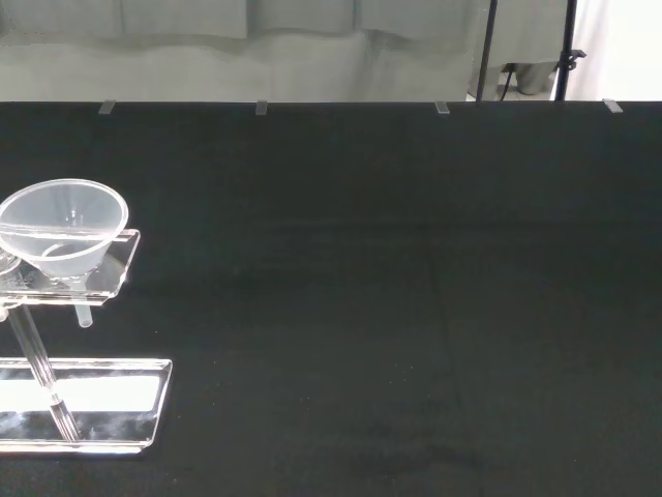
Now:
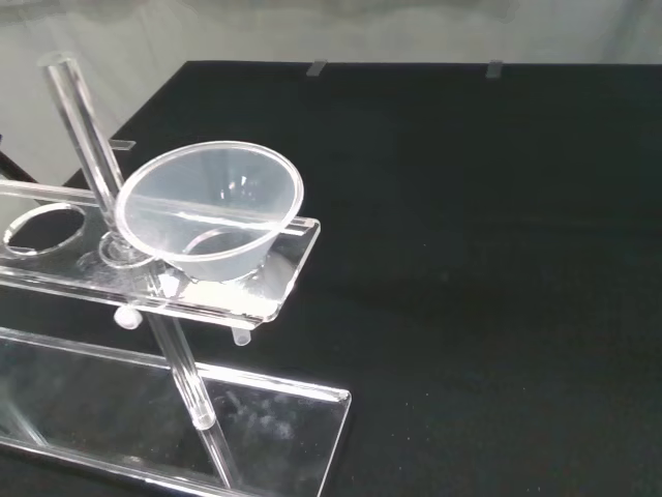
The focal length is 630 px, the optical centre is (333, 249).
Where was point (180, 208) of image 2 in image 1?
[33, 230]
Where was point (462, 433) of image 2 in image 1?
[255, 375]
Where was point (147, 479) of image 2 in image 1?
[11, 449]
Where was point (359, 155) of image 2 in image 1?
[158, 182]
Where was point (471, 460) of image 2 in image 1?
[261, 390]
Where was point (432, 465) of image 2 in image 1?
[235, 399]
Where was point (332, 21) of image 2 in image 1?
[117, 61]
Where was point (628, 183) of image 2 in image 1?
[360, 193]
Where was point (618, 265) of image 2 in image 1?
[354, 250]
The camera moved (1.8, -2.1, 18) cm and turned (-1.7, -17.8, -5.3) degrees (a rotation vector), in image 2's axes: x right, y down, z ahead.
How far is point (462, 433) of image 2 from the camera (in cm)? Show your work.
In image 1: (255, 375)
Lens distortion: small
Corrected for the turn = (255, 375) rotated by (1.7, 17.8, 5.3) degrees = (442, 358)
Shift in y = 358 - 433 = -75 px
Pixels from centre = 358 - 249 = 109 px
Depth = (focal length * move down - pixels from centre * move ahead) / shift = (630 * (-2.1) - 109 * 18) / (-75) = (-1323 - 1962) / (-75) = -3285 / (-75) = 43.8 cm
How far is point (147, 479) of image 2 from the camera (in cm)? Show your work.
In image 1: (11, 449)
Lens distortion: small
Corrected for the turn = (11, 449) rotated by (1.7, 17.8, 5.3) degrees = (218, 391)
Shift in y = 391 - 479 = -88 px
Pixels from centre = 391 - 249 = 142 px
Depth = (focal length * move down - pixels from centre * move ahead) / shift = (630 * (-2.1) - 142 * 18) / (-88) = (-1323 - 2556) / (-88) = -3879 / (-88) = 44.1 cm
